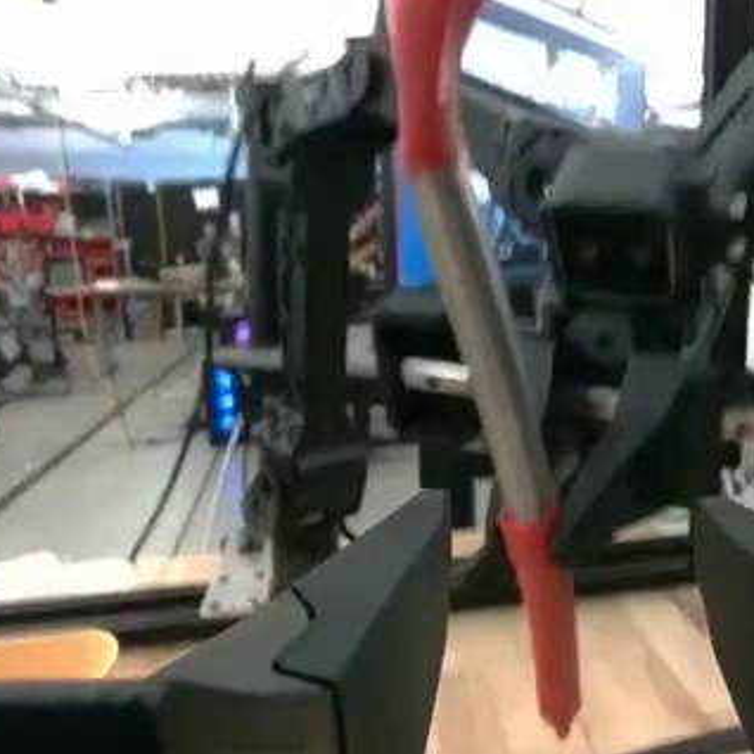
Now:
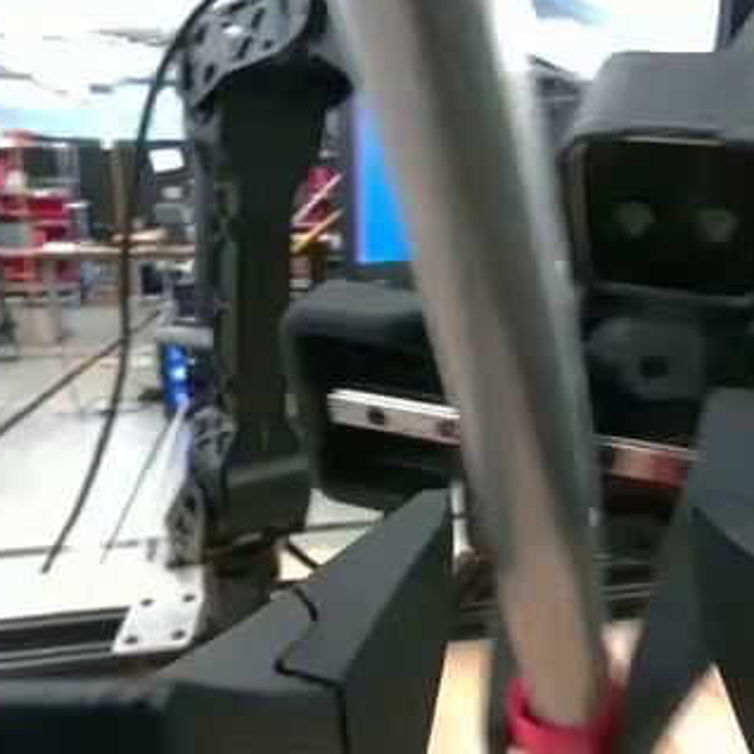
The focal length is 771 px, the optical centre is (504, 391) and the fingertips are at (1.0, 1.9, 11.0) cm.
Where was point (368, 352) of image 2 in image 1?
[429, 335]
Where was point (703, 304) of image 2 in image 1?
[634, 302]
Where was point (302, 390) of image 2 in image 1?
[379, 364]
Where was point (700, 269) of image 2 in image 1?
[635, 280]
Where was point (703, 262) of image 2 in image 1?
[637, 276]
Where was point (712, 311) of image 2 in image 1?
[639, 307]
